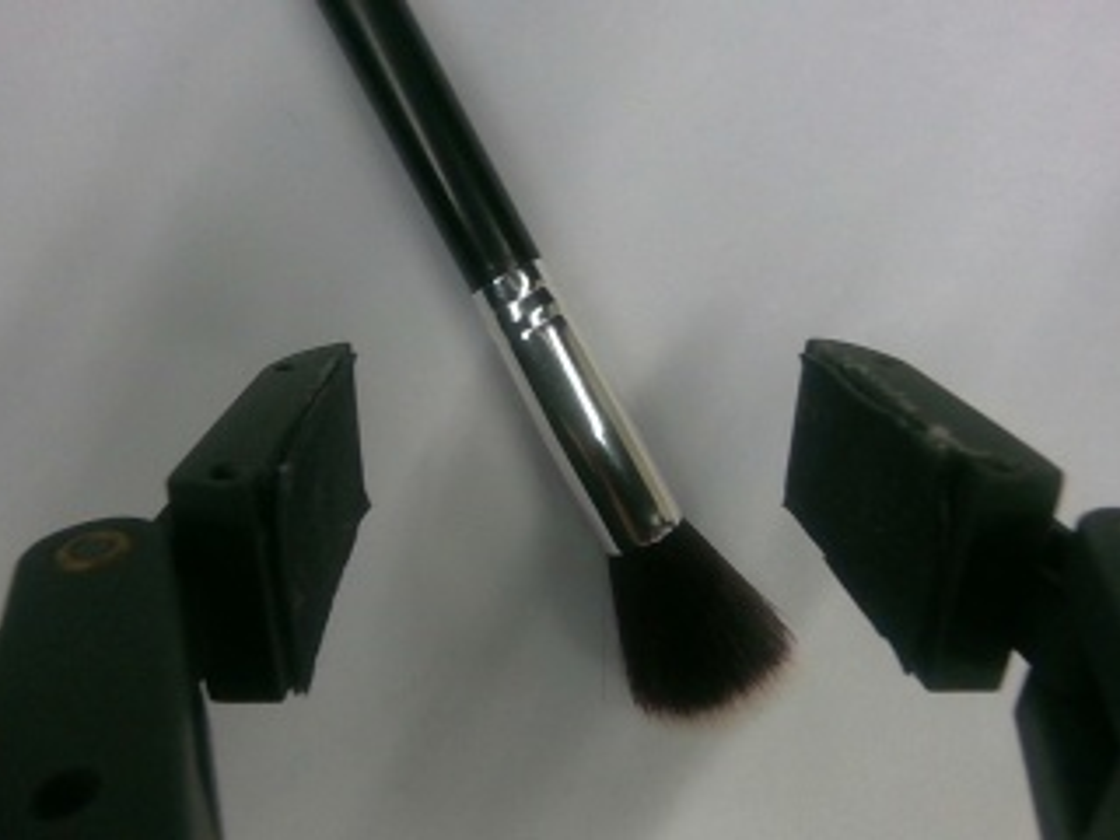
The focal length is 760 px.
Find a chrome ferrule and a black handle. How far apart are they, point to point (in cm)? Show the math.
Chrome ferrule: pixel (603, 463), depth ≈ 11.7 cm
Black handle: pixel (383, 43), depth ≈ 10.8 cm
Difference across the image ≈ 6.9 cm
Depth difference = 11.7 - 10.8 = 0.9 cm
Distance = sqrt(difference across the image^2 + depth difference^2) = sqrt(6.9^2 + 0.9^2) = 7.0 cm
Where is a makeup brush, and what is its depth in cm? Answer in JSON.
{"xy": [701, 635], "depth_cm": 11.6}
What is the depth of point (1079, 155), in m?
0.124
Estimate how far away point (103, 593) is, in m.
0.064
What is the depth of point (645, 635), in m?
0.119
